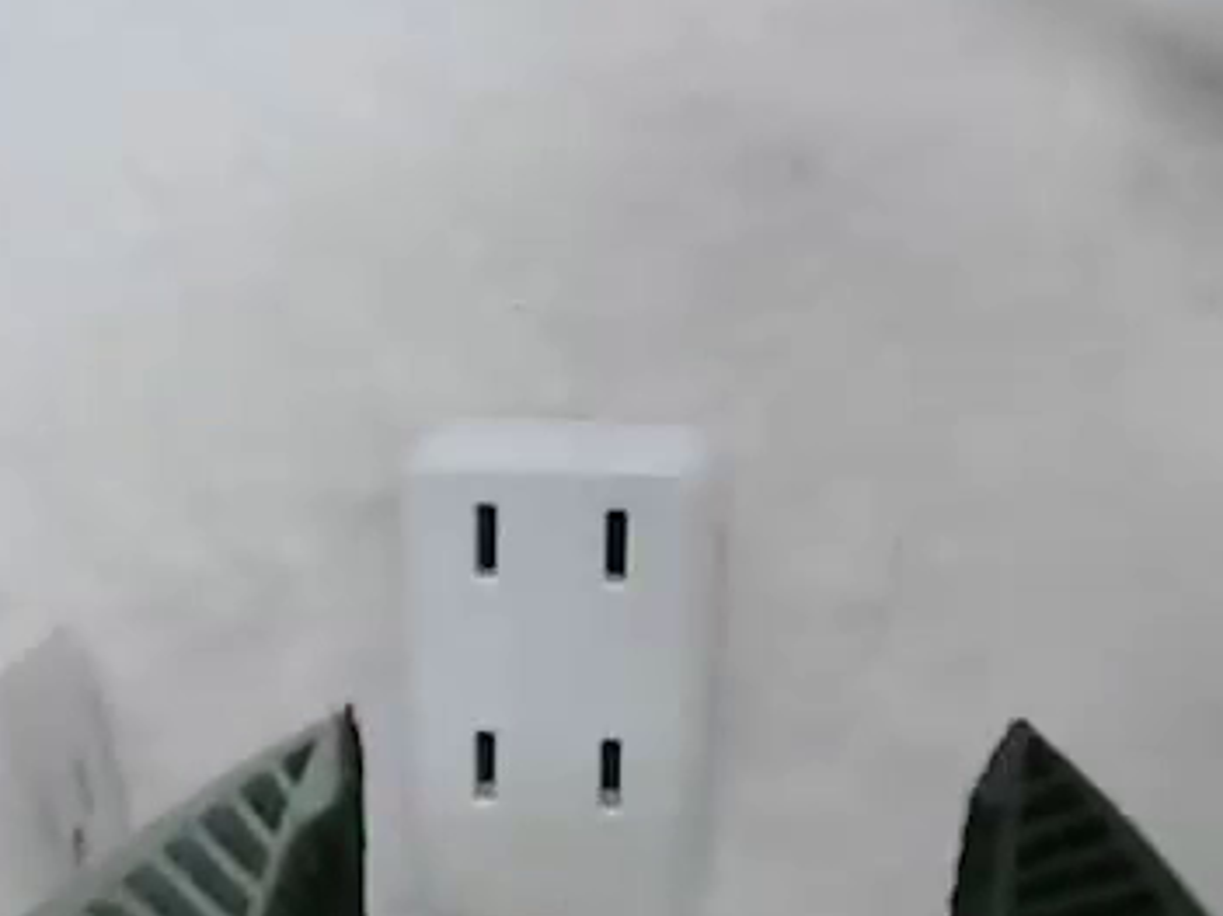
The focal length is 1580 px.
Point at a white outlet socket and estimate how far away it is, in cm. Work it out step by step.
Location: (559, 677)
Opposite edges: (409, 703), (712, 703)
Size in pixels = 712 − 409 = 303 px
Actual size ≈ 2.7 cm
Depth = focal length × actual size ÷ size in pixels = 1580 × 2.7 ÷ 303 = 14.1 cm
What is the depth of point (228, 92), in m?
0.139
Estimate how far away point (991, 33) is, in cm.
13.0
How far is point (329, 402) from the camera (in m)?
0.144
